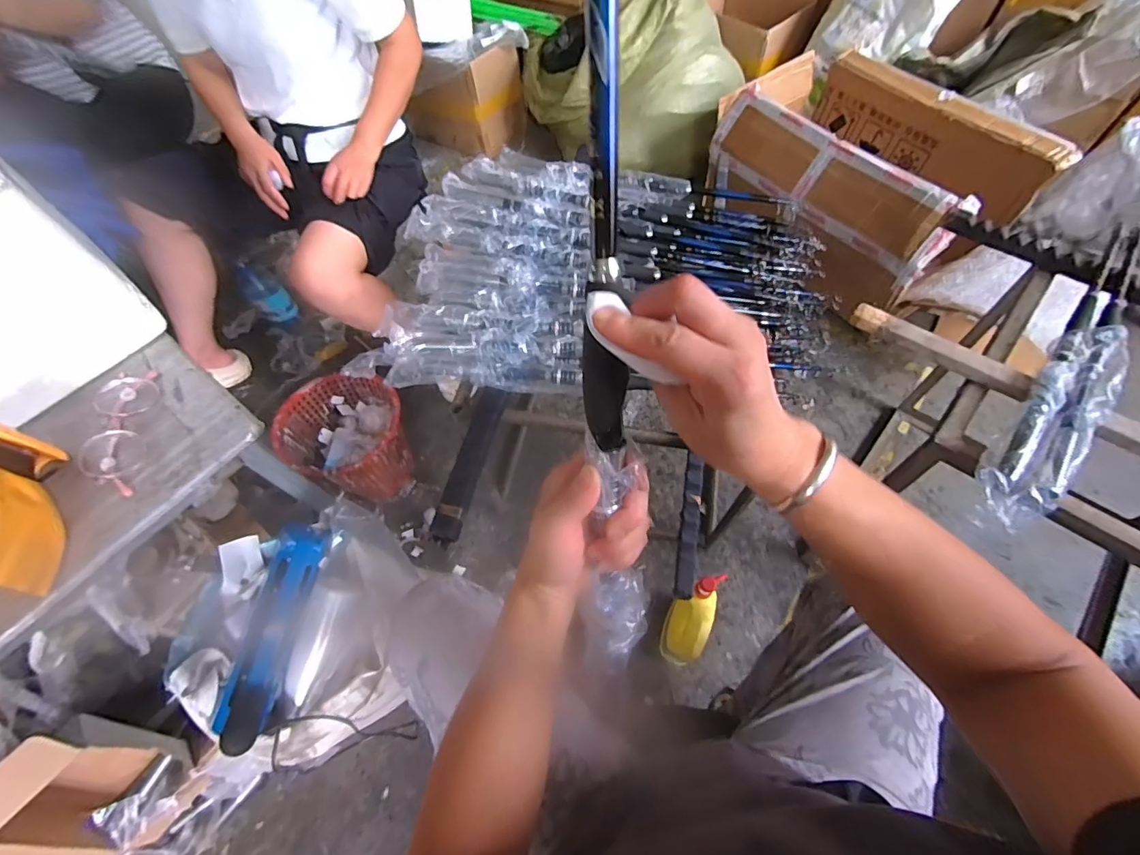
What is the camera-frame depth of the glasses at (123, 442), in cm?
45.9
